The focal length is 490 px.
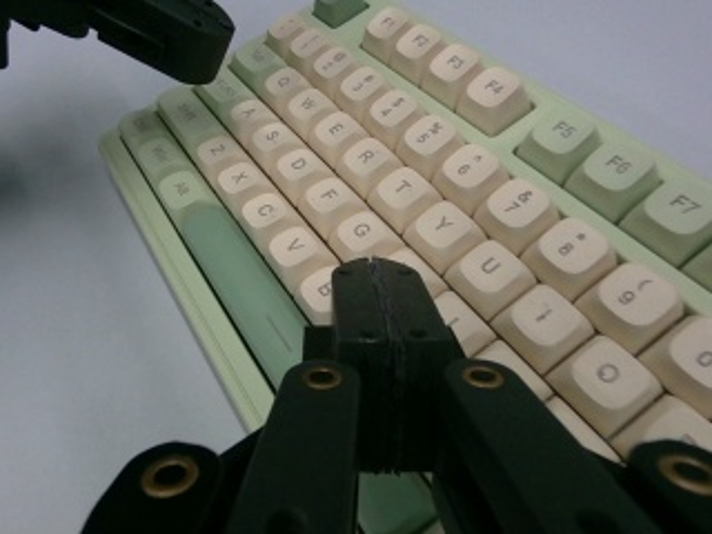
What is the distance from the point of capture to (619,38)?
0.22 meters

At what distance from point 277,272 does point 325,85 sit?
0.273 feet

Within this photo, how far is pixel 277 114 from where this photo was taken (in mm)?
191

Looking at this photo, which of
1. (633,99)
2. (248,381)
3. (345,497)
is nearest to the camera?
(345,497)

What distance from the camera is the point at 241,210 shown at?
0.524 feet

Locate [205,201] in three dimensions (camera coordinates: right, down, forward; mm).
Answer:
(-52, -23, 165)

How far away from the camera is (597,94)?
0.21 m

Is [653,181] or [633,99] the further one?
[633,99]

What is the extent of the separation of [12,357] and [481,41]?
246mm

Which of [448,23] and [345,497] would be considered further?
[448,23]

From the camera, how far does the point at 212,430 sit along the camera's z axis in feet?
0.49

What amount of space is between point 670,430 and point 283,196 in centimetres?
12.4

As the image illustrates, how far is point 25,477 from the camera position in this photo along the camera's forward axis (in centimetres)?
14.8

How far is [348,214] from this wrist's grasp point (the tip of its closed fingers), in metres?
0.04

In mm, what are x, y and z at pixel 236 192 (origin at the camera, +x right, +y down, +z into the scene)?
(-41, -25, 163)

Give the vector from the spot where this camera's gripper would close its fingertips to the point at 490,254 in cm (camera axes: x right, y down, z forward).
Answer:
(3.4, -1.0, 2.1)

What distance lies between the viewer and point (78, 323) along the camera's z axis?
17.8 centimetres

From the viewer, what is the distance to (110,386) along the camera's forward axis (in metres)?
0.16

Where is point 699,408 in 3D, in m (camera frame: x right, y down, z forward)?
(0.074, 0.031, 0.108)

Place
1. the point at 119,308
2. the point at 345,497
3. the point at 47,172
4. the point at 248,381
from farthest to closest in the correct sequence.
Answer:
the point at 47,172, the point at 119,308, the point at 248,381, the point at 345,497

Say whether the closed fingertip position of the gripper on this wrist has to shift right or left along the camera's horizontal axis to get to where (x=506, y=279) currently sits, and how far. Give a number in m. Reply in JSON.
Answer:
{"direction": "right", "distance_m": 0.037}

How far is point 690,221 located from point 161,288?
0.554 feet

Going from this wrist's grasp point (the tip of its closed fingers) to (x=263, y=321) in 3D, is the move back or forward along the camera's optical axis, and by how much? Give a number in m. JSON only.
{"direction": "forward", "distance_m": 0.023}

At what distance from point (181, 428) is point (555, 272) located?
0.393 ft

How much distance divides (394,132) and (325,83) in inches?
1.64

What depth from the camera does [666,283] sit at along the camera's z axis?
11.8 centimetres
